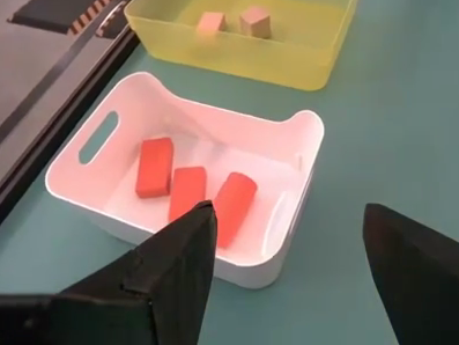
[request] The red block at 157,151 closer than 10 centimeters to the fingertips? Answer yes or no.
[reply] No
